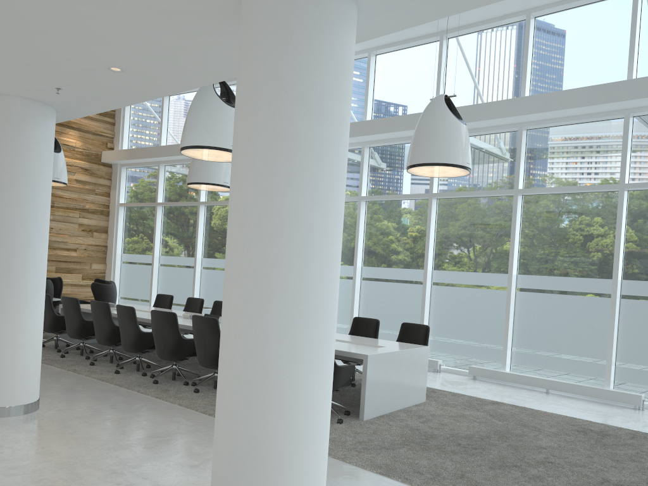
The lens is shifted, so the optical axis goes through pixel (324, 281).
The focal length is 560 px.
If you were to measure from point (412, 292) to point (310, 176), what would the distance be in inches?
313

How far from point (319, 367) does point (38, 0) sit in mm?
2736

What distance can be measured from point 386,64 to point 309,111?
9044mm

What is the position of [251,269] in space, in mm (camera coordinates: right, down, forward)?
(-377, -62, 2918)

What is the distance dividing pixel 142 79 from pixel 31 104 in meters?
1.55

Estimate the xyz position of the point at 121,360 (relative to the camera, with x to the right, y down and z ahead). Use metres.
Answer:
(-3.21, 1.24, 8.89)

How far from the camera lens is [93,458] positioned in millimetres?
4479

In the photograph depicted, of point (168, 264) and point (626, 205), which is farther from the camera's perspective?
point (168, 264)

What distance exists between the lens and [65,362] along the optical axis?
839 cm

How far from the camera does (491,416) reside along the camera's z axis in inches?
266

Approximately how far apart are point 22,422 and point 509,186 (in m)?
7.87

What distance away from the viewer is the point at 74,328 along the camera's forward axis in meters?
8.81

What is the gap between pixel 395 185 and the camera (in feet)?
35.8

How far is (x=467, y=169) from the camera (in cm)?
741

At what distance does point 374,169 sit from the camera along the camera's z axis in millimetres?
11250

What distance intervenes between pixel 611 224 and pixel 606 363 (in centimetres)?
207

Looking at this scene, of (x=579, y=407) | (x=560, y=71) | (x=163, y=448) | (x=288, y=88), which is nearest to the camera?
(x=288, y=88)

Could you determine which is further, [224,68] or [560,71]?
[560,71]

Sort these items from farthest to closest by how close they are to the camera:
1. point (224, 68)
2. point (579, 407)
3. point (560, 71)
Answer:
point (560, 71) → point (579, 407) → point (224, 68)

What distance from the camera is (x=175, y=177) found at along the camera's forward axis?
581 inches

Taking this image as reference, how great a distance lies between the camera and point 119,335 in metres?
8.34

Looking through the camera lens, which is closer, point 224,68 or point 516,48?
point 224,68

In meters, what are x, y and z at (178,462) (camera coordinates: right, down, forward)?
(-1.17, 1.45, 4.52)
